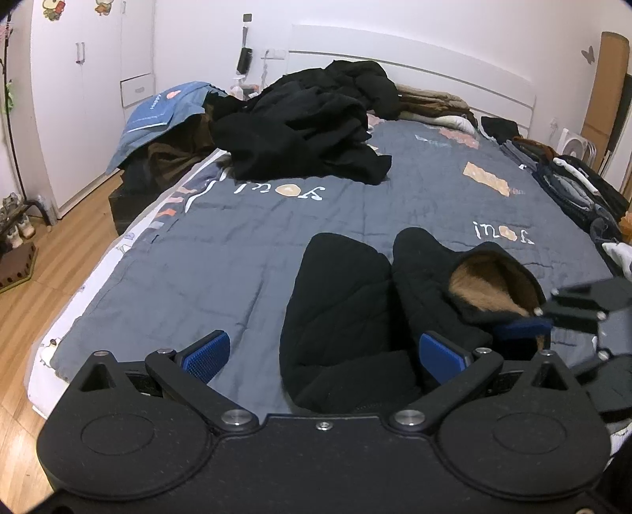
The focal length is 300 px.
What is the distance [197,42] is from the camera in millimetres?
1574

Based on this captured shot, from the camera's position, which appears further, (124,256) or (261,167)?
(261,167)

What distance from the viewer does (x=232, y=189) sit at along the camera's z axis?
63.8 cm

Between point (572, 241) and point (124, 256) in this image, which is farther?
point (572, 241)

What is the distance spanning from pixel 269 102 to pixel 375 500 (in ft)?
3.091

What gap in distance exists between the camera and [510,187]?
94.8cm

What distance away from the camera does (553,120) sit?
1548 millimetres

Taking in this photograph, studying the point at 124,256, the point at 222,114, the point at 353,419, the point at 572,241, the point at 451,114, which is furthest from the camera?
the point at 451,114

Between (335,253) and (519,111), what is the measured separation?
2.084 meters

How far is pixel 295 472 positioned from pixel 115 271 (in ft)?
1.631

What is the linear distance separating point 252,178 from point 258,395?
20.54 inches

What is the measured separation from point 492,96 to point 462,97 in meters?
0.232

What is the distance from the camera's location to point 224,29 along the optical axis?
1.518m

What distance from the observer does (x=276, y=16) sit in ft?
4.747

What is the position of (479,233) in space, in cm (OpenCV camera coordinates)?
(36.8, -6.7, 63.6)

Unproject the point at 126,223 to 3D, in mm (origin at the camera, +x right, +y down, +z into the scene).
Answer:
(-828, -157, 1013)

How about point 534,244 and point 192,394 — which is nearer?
point 192,394

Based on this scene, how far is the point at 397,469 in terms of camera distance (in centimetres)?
4.4

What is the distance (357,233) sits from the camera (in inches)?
22.17

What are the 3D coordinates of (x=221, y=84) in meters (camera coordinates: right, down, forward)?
(-0.771, -1.302, 1.788)

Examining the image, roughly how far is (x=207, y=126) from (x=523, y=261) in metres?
1.081

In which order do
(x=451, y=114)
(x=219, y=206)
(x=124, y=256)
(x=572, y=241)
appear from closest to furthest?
1. (x=124, y=256)
2. (x=219, y=206)
3. (x=572, y=241)
4. (x=451, y=114)

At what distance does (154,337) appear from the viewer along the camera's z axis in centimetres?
33.0
